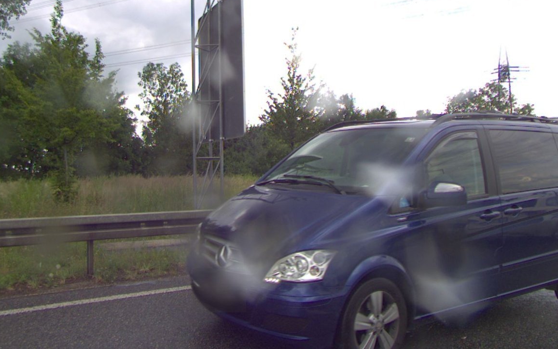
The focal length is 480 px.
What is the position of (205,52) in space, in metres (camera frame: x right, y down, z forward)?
(-1.40, -2.21, 8.80)

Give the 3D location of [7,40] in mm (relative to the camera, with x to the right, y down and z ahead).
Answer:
(-21658, -10274, 35175)

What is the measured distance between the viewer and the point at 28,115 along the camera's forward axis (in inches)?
491

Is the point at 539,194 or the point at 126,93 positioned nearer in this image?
the point at 539,194

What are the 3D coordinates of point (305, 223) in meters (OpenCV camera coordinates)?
(0.24, 0.46, 4.80)

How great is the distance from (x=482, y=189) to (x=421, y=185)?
1.69 feet

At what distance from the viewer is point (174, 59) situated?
38.4 meters

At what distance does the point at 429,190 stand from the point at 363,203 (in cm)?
57

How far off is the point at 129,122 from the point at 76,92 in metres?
19.6

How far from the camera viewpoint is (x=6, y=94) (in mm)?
31090

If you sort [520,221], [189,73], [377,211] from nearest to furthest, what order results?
1. [377,211]
2. [520,221]
3. [189,73]

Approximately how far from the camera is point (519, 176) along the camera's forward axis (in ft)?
14.4

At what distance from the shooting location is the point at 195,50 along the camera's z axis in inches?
372

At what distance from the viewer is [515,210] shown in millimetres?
4715

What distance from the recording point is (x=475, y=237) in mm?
4273

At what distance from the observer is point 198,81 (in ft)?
28.7

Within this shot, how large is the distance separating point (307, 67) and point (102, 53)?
8.22 meters

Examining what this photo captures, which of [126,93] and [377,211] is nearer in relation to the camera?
[377,211]

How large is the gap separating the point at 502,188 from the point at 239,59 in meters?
4.63

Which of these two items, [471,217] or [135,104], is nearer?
[471,217]

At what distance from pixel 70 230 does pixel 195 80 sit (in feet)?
13.4

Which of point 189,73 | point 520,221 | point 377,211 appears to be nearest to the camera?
point 377,211

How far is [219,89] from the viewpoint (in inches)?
338
